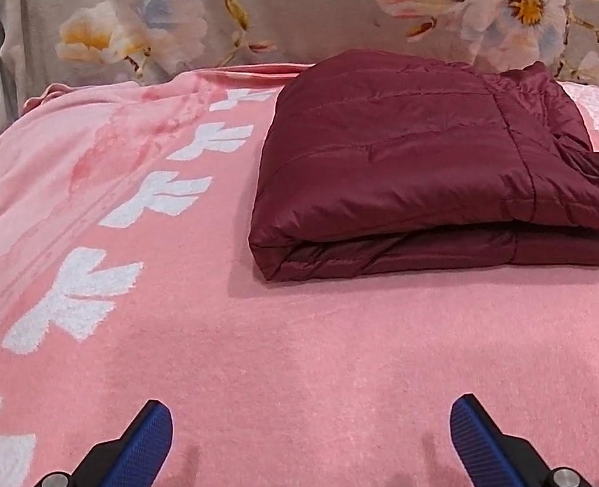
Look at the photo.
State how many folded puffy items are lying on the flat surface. One
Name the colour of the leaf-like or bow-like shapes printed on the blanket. White
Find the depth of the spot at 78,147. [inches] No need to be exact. It's about 18 inches away.
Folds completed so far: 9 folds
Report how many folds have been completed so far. So far, 9 folds have been completed.
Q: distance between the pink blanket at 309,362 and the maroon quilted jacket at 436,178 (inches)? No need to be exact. Roughly 4 inches in a straight line.
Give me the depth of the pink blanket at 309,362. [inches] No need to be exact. Close to 7 inches.
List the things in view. A folded maroon quilted item, a pink blanket with white shapes, a floral fabric behind it and two gripper fingers are in view.
